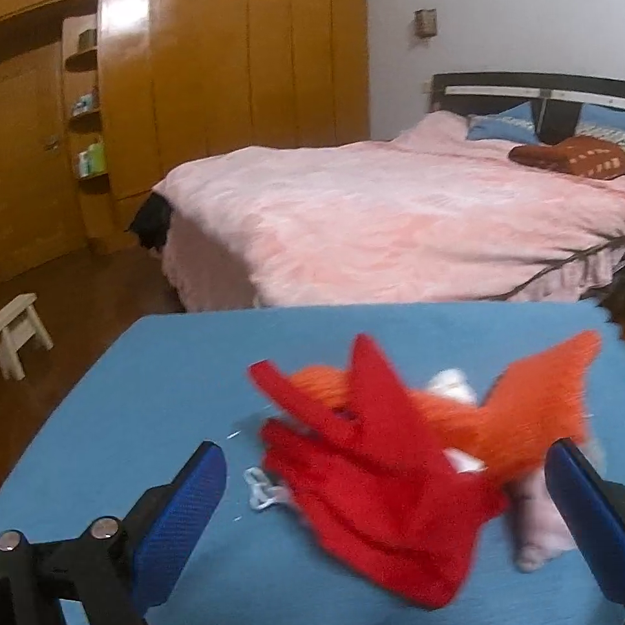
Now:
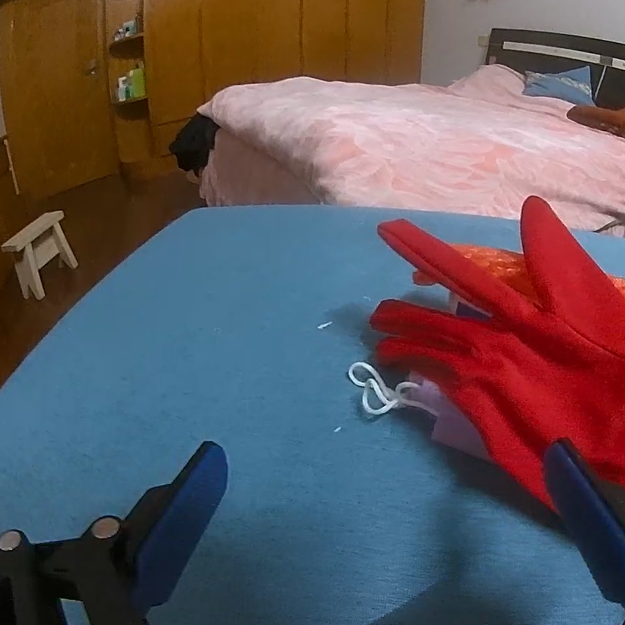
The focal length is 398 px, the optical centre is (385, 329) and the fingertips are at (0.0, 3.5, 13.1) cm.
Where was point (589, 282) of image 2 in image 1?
[396, 408]
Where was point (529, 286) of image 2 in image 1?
[353, 411]
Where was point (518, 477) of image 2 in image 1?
[347, 560]
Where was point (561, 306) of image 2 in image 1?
[370, 431]
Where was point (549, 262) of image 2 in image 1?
[365, 393]
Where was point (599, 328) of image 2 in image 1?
[397, 448]
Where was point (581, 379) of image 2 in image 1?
[388, 488]
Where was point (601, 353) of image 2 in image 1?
[398, 469]
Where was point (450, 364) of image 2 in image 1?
[293, 478]
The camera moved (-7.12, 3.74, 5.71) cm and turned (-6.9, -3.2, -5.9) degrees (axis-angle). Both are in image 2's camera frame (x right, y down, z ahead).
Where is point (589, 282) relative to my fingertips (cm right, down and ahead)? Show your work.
In image 1: (396, 408)
Lens distortion: too large to triangulate
Depth ≈ 15.0 cm
Right of the camera ≈ 8.6 cm
Down from the camera ≈ -2.0 cm
Offset = (right, down, depth) - fingertips = (8.6, -2.0, 15.0) - (0.0, 3.5, 13.1) = (8.6, -5.5, 1.9) cm
Is that point where the fingertips would close? no
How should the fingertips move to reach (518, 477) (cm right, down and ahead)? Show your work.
In image 1: (347, 560)
Lens distortion: too large to triangulate
Depth ≈ 13.5 cm
Right of the camera ≈ 5.0 cm
Down from the camera ≈ 5.5 cm
Offset = (right, down, depth) - fingertips = (5.0, 5.5, 13.5) - (0.0, 3.5, 13.1) = (5.0, 2.0, 0.4) cm
Is that point where the fingertips would close? no
